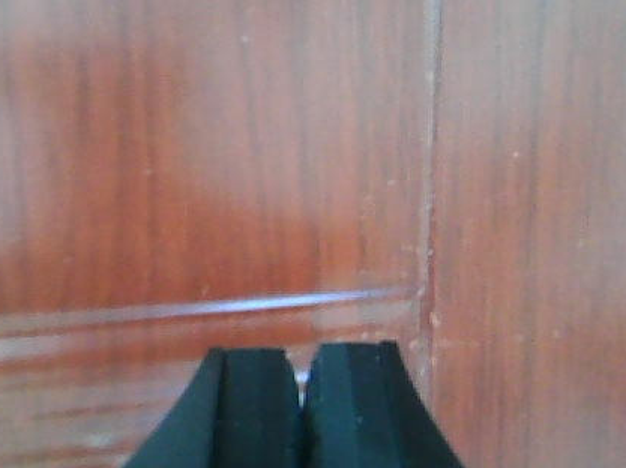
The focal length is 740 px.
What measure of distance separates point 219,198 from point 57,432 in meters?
0.062

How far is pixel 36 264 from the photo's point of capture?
0.153m

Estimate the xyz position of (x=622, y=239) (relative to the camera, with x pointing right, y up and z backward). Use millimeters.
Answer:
(78, -1, -190)

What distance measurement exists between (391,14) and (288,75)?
2.6 centimetres

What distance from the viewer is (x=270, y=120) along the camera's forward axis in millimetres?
161

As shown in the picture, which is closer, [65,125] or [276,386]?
[276,386]

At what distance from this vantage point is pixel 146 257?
159mm

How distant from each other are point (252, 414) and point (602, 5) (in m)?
0.135

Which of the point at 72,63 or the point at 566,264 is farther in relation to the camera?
the point at 566,264

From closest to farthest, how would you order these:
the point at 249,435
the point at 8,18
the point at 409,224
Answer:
1. the point at 249,435
2. the point at 8,18
3. the point at 409,224

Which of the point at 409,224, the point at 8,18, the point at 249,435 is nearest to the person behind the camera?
the point at 249,435

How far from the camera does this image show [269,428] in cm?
8.6

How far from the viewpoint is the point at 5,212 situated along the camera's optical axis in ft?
0.495

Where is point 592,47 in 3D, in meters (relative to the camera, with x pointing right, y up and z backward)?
(0.066, 0.044, -0.176)

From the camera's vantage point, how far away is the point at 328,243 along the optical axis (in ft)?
0.556

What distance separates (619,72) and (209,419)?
139mm

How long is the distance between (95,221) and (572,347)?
0.398 feet

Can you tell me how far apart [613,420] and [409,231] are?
7.9 cm

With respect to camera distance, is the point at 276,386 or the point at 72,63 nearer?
the point at 276,386

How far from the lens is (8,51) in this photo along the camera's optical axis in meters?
0.145

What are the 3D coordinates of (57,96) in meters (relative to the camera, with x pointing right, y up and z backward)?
(-0.052, 0.028, -0.150)

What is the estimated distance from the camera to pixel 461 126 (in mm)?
173

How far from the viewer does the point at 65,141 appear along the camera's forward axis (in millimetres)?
153
